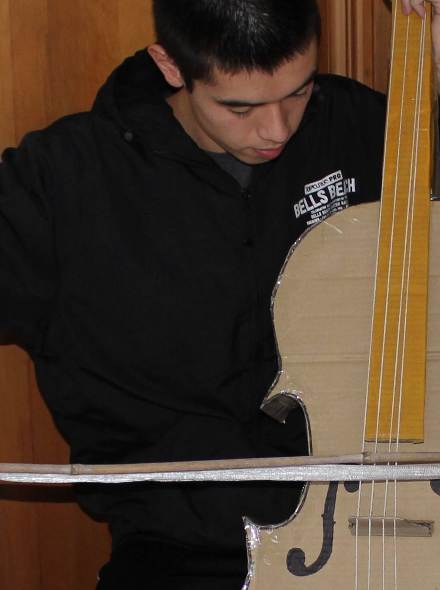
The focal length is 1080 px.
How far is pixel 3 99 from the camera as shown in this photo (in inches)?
64.7

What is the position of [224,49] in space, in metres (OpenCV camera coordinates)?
(0.01, -0.29, 1.27)

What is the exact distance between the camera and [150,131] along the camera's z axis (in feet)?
4.69

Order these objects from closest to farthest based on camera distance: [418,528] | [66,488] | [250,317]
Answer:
1. [418,528]
2. [250,317]
3. [66,488]

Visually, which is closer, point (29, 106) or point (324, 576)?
point (324, 576)

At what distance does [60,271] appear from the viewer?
1.45 meters

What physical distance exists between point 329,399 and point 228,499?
11.8 inches

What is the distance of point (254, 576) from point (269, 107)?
0.55 m

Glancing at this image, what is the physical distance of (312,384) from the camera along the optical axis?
1168 mm

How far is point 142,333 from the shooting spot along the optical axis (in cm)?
143

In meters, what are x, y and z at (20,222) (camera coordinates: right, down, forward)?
(-0.26, -0.09, 1.42)

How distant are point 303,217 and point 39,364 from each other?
0.42 metres

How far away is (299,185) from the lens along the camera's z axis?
1.47 m

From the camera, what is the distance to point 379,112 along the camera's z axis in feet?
4.97

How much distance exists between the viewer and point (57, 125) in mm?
1475

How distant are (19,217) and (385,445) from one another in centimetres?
60

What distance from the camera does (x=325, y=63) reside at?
1.76 meters

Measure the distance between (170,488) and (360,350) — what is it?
376 millimetres

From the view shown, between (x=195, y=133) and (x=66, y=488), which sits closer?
(x=195, y=133)

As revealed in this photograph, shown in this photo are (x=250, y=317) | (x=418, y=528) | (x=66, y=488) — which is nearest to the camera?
(x=418, y=528)

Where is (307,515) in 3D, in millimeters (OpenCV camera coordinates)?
(87, 220, 1073)

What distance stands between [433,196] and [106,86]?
1.68 ft
